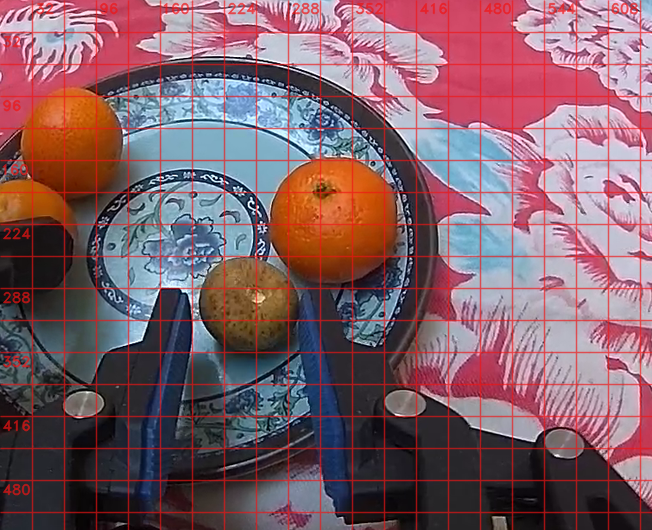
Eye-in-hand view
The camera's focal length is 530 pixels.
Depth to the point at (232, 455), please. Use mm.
~115 mm
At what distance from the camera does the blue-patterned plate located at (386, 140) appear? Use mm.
~166 mm
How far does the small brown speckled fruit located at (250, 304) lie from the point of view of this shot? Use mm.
~123 mm
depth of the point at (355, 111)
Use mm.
~173 mm
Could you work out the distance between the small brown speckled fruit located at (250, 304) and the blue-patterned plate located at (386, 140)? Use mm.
~74 mm
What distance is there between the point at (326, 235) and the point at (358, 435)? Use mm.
~60 mm
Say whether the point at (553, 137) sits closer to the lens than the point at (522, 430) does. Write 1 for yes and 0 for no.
0
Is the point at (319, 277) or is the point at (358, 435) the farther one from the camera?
the point at (319, 277)
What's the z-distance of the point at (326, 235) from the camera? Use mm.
~130 mm
